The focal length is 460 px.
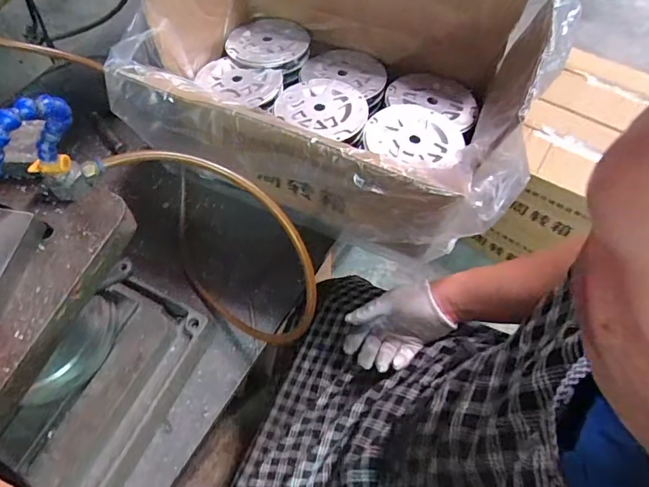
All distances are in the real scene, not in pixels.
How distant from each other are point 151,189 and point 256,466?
496mm

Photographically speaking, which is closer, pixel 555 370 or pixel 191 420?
pixel 555 370

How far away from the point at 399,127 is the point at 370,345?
0.30m

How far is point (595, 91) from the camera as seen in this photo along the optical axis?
1.21 m

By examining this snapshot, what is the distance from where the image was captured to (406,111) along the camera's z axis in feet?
2.19

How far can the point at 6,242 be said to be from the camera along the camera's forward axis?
37.7cm

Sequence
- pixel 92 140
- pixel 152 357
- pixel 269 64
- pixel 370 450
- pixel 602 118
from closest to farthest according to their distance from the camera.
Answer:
pixel 370 450 < pixel 152 357 < pixel 269 64 < pixel 92 140 < pixel 602 118

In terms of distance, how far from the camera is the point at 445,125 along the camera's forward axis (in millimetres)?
664

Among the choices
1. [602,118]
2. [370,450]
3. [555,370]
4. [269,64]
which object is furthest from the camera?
[602,118]

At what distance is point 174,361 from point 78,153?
20.99 inches

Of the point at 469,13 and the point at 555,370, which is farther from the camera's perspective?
the point at 469,13

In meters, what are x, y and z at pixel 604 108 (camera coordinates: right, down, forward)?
(0.697, -0.344, 1.201)

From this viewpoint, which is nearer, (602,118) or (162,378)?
(162,378)

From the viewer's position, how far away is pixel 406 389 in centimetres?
58.2

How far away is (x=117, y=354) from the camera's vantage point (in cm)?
59.3

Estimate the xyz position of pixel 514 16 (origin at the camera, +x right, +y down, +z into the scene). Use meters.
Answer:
(0.251, -0.304, 0.614)

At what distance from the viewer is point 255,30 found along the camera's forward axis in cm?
74.0

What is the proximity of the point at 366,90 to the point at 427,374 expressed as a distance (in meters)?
0.42

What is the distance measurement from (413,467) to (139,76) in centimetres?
51.5

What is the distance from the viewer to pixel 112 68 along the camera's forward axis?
1.720 ft

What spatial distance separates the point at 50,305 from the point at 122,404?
0.25 metres

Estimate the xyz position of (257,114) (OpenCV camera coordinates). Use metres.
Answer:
(-0.091, -0.175, 0.600)

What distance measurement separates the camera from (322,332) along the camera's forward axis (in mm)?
721
